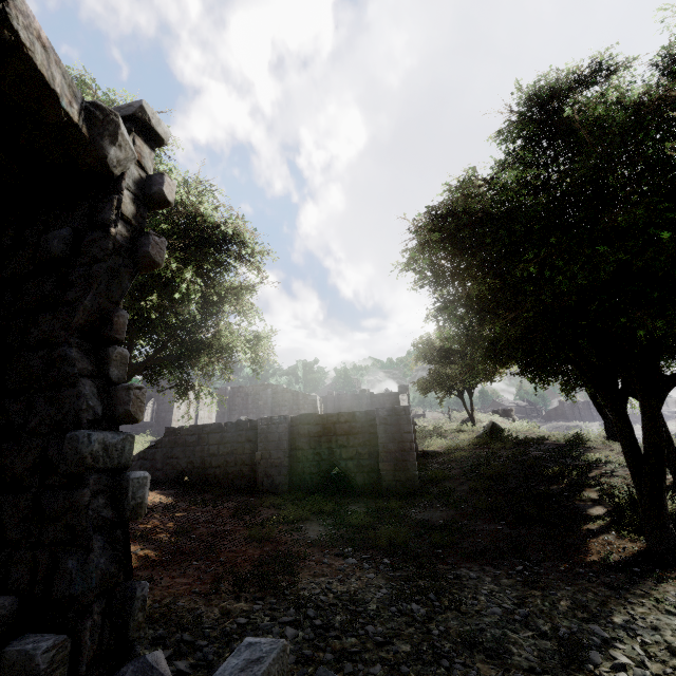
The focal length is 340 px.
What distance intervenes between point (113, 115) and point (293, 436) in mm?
12385

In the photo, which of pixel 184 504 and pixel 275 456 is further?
pixel 275 456

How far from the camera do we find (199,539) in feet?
26.7

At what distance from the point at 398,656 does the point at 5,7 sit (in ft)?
24.0

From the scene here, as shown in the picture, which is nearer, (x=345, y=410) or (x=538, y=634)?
(x=538, y=634)

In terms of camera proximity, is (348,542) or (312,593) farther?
(348,542)

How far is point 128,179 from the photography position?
3760 millimetres

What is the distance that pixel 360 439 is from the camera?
13.4m

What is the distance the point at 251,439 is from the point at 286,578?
27.9ft

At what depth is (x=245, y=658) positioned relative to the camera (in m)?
2.21

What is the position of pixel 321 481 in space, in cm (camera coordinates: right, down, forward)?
(-65, 566, 1337)

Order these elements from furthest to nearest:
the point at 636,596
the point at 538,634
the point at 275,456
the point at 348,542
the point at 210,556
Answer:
the point at 275,456 → the point at 348,542 → the point at 210,556 → the point at 636,596 → the point at 538,634

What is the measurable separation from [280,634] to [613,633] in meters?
4.60

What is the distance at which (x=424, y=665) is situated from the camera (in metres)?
4.11

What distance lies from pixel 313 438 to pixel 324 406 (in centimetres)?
3065

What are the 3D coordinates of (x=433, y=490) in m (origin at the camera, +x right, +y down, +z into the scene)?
(3.35, 5.36, 11.86)

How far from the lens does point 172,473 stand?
14695 millimetres

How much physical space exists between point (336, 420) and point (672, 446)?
402 inches

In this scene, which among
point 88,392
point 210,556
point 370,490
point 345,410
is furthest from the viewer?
point 345,410

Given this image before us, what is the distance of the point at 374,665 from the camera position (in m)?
4.10

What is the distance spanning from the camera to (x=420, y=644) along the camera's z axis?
4.49 metres

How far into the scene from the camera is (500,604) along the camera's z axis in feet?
17.8

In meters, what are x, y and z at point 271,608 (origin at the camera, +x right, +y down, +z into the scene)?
(-1.03, 4.22, 5.26)
